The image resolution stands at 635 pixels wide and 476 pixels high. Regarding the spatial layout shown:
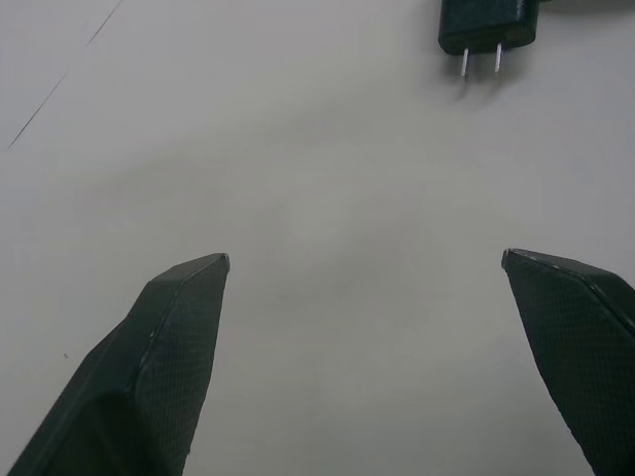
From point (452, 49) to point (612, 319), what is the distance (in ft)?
0.408

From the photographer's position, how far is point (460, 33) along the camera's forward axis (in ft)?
0.477

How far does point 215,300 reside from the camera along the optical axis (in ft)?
0.307

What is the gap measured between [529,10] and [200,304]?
0.467 ft

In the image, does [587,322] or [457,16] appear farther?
[457,16]

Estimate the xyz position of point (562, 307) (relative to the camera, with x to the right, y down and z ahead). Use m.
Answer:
(0.047, 0.013, 0.077)

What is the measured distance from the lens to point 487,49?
0.495 feet

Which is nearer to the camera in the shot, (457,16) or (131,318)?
(131,318)

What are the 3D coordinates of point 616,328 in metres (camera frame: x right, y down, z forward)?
(0.047, 0.014, 0.063)

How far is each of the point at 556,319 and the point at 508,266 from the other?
21 mm

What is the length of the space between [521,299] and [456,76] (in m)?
0.109

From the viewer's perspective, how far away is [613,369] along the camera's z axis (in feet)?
0.210

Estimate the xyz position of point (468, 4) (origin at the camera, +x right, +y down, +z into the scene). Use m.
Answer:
(0.054, -0.084, 0.143)

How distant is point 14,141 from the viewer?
27.3cm

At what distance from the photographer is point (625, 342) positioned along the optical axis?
0.201ft

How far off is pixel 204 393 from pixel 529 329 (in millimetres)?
73

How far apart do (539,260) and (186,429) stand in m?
0.078

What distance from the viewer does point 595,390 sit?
0.068 m

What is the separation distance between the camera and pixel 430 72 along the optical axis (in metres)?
0.169

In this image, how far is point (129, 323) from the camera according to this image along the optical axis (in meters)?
0.065
